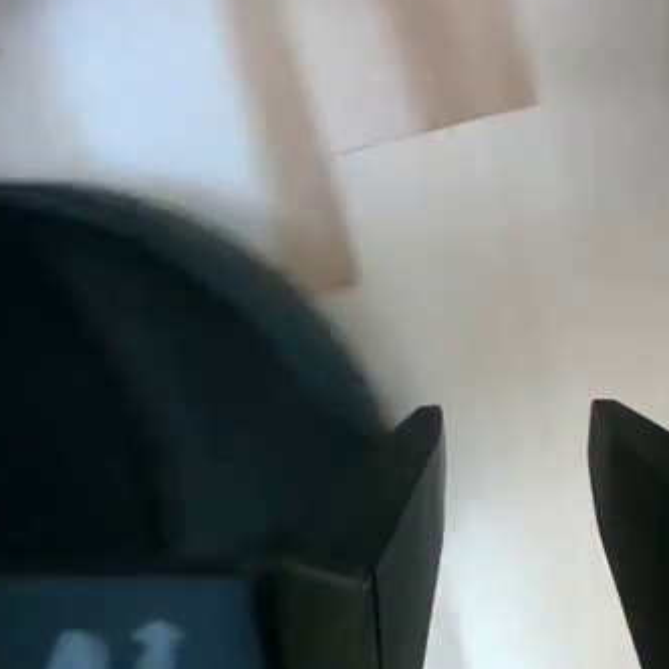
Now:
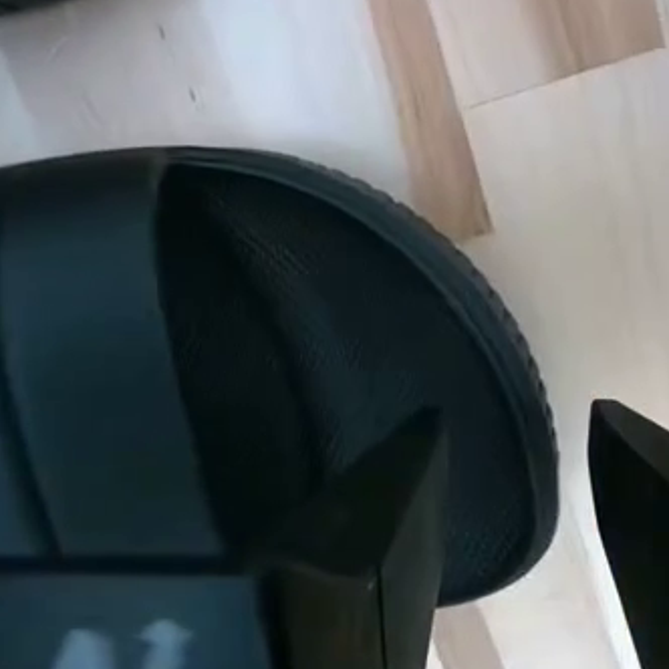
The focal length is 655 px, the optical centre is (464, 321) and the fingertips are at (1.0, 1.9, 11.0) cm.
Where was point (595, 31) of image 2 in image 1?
[467, 84]
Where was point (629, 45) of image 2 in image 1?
[502, 100]
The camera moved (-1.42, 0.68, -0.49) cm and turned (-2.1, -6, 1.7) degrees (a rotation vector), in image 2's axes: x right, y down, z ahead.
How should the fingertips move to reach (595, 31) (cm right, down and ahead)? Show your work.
Same point in image 1: (467, 84)
Lens distortion: small
Without the rotation = (467, 84) rotated by (2.1, 6, -1.7) degrees = (529, 54)
Parallax in x = 529 − 595 = -66 px
Pixels from centre = 529 − 464 = 65 px
Depth = (focal length × move right − pixels from centre × move ahead) ÷ parallax = (655 × (-1.42) − 65 × (-0.49)) ÷ (-66) = (-930.1 − (-31.85)) ÷ (-66) = -898.25 ÷ (-66) = 13.6 cm
Right of the camera = (x − centre x) × depth ÷ focal length = (595 − 464) × 13.6 ÷ 655 = 2.7 cm
Down from the camera = (y − centre y) × depth ÷ focal length = (31 − 321) × 13.6 ÷ 655 = -6.0 cm
From the fingertips = (right, down, depth) − fingertips = (2.7, -6.0, 13.6) − (1.0, 1.9, 11.0) = (1.7, -7.9, 2.6) cm
Between the fingers? no
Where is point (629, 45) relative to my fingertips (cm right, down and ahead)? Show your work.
Same point in image 1: (502, 100)
Lens distortion: small
Without the rotation = (502, 100) rotated by (2.1, 6, -1.7) degrees = (565, 68)
Parallax in x = 565 − 629 = -64 px
Pixels from centre = 565 − 464 = 101 px
Depth = (focal length × move right − pixels from centre × move ahead) ÷ parallax = (655 × (-1.42) − 101 × (-0.49)) ÷ (-64) = (-930.1 − (-49.49)) ÷ (-64) = -880.61 ÷ (-64) = 13.8 cm
Right of the camera = (x − centre x) × depth ÷ focal length = (629 − 464) × 13.8 ÷ 655 = 3.5 cm
Down from the camera = (y − centre y) × depth ÷ focal length = (45 − 321) × 13.8 ÷ 655 = -5.8 cm
From the fingertips = (right, down, depth) − fingertips = (3.5, -5.8, 13.8) − (1.0, 1.9, 11.0) = (2.5, -7.7, 2.8) cm
Between the fingers? no
